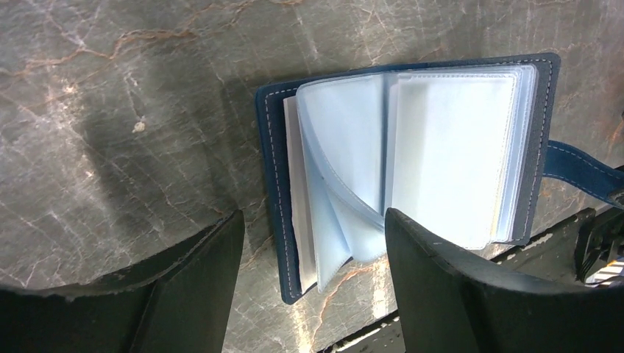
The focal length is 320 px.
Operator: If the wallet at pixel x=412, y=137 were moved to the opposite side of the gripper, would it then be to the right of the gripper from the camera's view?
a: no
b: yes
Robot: a
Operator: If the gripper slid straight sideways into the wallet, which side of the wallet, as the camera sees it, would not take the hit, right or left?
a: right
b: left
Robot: a
